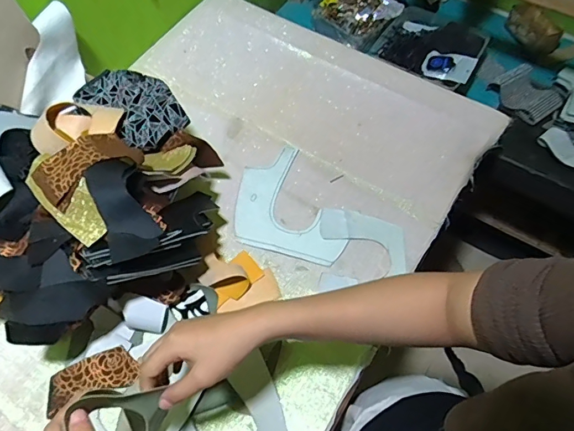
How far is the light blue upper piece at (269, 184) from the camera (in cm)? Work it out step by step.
Opposite edges: (272, 164), (330, 266)
Actual span ≈ 17.8 cm
Span in the image = √((330 − 272)² + (266 − 164)²) = 117 px
Focal length ≈ 440 px
Distance = focal length × actual span ÷ span in the image = 440 × 17.8 ÷ 117 = 66.9 cm
